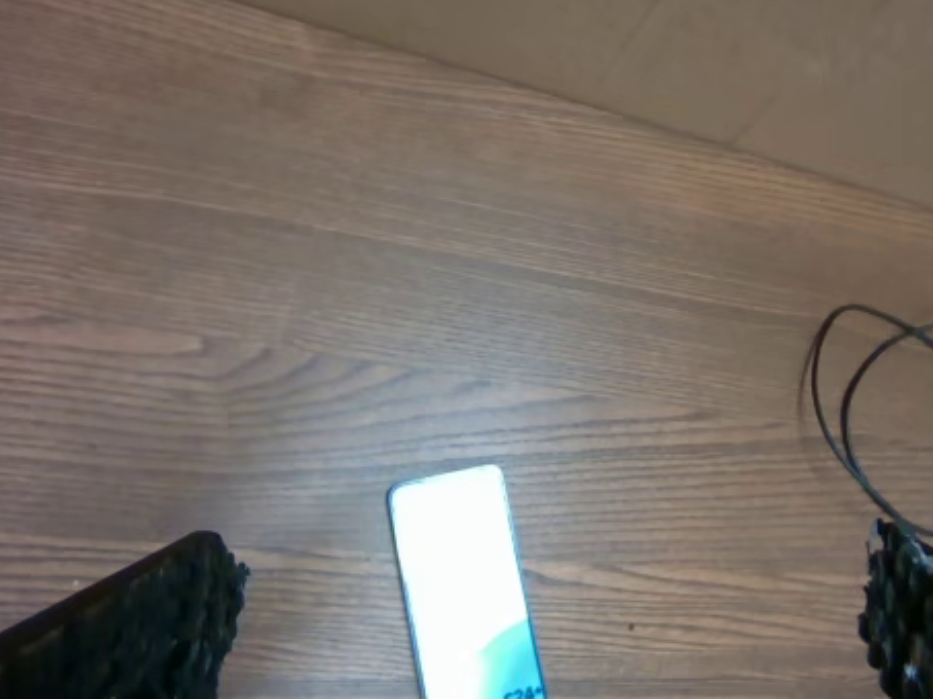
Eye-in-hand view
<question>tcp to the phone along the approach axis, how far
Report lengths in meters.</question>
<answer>approximately 0.257 m</answer>
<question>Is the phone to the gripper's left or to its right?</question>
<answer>left</answer>
